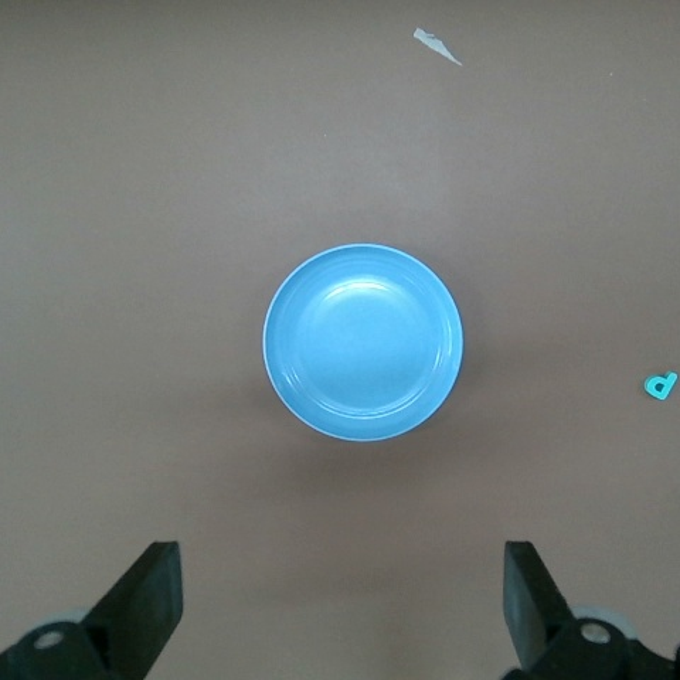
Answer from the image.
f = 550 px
Tell me if the tool tip is pointed at the blue plate seen at x=363, y=326 with no more than 20 mm of miss. Yes or no? Answer: no
How far ahead of your fingertips is the blue plate seen at x=363, y=326, counting only the way the gripper faces? Answer: 399 mm
